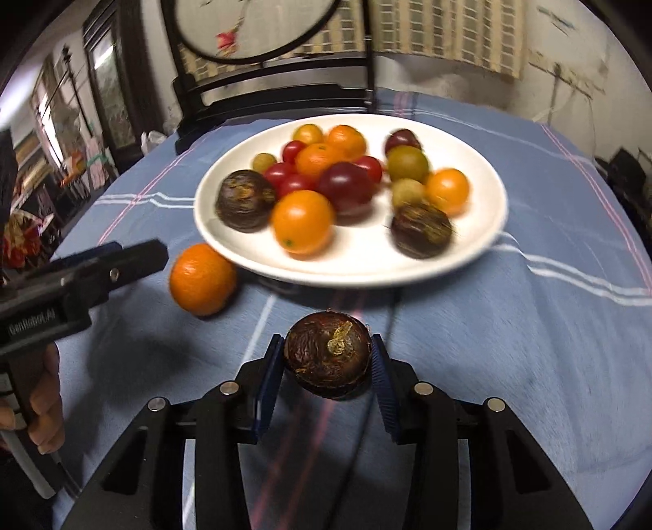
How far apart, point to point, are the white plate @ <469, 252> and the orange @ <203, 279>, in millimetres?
The 3D distance between the white plate @ <469, 252> and the orange @ <203, 279> comes to 142 millimetres.
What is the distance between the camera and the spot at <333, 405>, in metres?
The spot at <333, 405> has a depth from the camera of 0.112 metres.
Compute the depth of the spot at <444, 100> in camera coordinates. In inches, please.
Looking through the camera, the spot at <444, 100> is about 15.5 inches away.
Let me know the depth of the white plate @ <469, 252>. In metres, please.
The range from the camera to the white plate @ <469, 252> is 0.114 metres.
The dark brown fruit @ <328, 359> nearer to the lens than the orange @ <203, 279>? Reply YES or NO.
YES
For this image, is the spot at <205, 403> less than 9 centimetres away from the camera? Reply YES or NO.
YES
